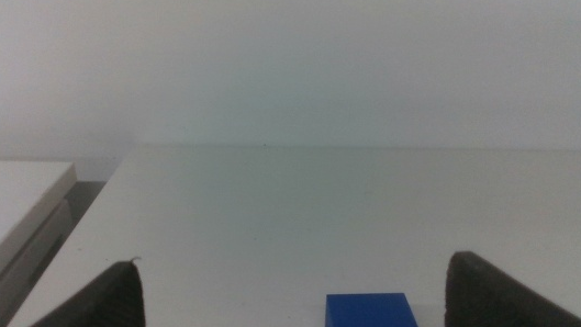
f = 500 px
Along the camera's viewing axis, the point at (x=263, y=18) is 56.7cm out.
The estimated depth of the point at (x=145, y=46) from the camera is 58.3cm.
The point at (x=538, y=204) has a depth from the camera of 52.6cm.
The point at (x=263, y=18) and the point at (x=144, y=148) sit about 22.3cm from each other.
